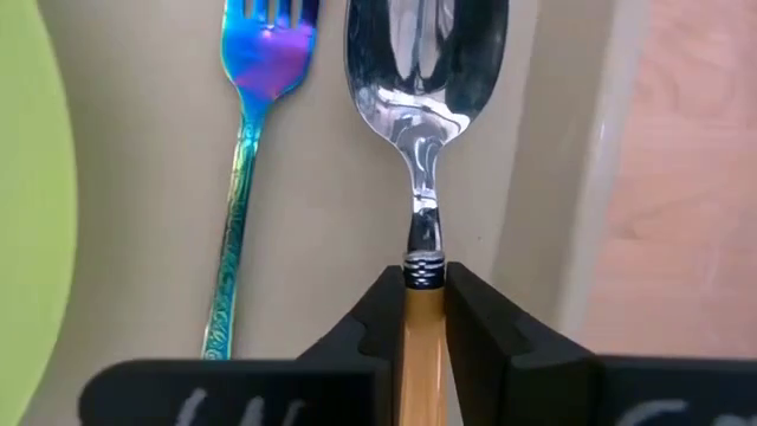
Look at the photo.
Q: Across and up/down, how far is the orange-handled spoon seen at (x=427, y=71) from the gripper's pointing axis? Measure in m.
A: 0.002 right; 0.055 up
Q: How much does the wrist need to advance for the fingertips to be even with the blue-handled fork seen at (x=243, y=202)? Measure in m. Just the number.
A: 0.010
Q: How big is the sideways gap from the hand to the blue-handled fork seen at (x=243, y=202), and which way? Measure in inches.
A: 2.0 left
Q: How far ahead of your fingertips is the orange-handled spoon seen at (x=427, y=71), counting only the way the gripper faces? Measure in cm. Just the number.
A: 1.3
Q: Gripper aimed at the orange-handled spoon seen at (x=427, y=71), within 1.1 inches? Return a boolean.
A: false
